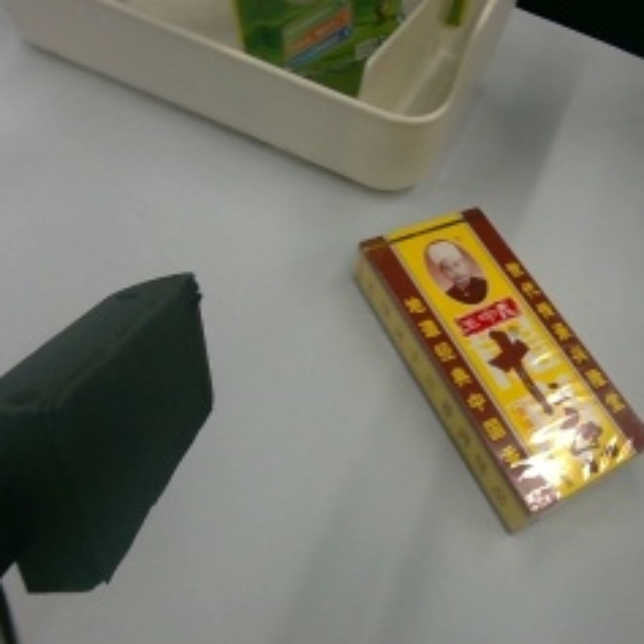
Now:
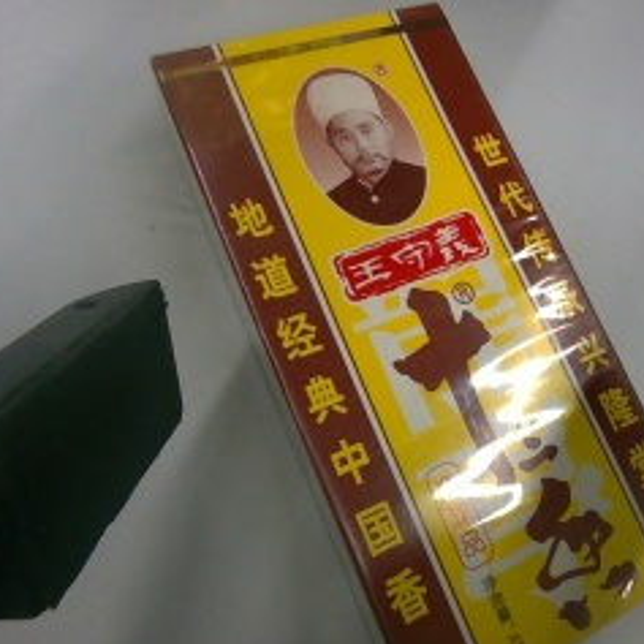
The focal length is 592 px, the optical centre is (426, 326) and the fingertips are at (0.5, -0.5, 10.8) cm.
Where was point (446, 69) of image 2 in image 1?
[488, 235]
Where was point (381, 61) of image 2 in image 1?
[458, 234]
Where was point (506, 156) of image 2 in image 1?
[523, 271]
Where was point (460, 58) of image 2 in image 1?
[493, 230]
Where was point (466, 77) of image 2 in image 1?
[497, 238]
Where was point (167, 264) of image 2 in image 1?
[361, 338]
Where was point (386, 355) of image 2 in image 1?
[484, 358]
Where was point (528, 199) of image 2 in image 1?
[535, 289]
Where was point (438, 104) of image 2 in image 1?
[487, 251]
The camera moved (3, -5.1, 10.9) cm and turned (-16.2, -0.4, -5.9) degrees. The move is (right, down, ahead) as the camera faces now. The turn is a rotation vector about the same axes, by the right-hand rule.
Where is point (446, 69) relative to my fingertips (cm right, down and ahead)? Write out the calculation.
Same point in image 1: (488, 235)
Lens distortion: small
With the camera's turn undone = (488, 235) rotated by (16.2, 0.4, 5.9) degrees = (517, 59)
Shift in x = 517 - 446 = 71 px
Pixels from centre = 517 - 426 = 91 px
Depth = (focal length * move right - pixels from centre * move ahead) / shift = (592 * 3 - 91 * 10.9) / 71 = (1776 - 991.9) / 71 = 784.1 / 71 = 11.0 cm
Right of the camera = (x - centre x) * depth / focal length = (446 - 426) * 11.0 / 592 = 0.4 cm
Down from the camera = (y - centre y) * depth / focal length = (69 - 326) * 11.0 / 592 = -4.8 cm
From the fingertips = (right, down, depth) - fingertips = (0.4, -4.8, 11.0) - (0.5, -0.5, 10.8) = (-0.1, -4.3, 0.2) cm
Would closing now pinch that exact spot? no
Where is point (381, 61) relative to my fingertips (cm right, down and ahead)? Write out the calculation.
Same point in image 1: (458, 234)
Lens distortion: small
With the camera's turn undone = (458, 234) rotated by (16.2, 0.4, 5.9) degrees = (485, 54)
Shift in x = 485 - 381 = 104 px
Pixels from centre = 485 - 426 = 59 px
Depth = (focal length * move right - pixels from centre * move ahead) / shift = (592 * 3 - 59 * 10.9) / 104 = (1776 - 643.1) / 104 = 1132.9 / 104 = 10.9 cm
Right of the camera = (x - centre x) * depth / focal length = (381 - 426) * 10.9 / 592 = -0.8 cm
Down from the camera = (y - centre y) * depth / focal length = (61 - 326) * 10.9 / 592 = -4.9 cm
From the fingertips = (right, down, depth) - fingertips = (-0.8, -4.9, 10.9) - (0.5, -0.5, 10.8) = (-1.3, -4.4, 0.1) cm
Would closing now pinch that exact spot? no
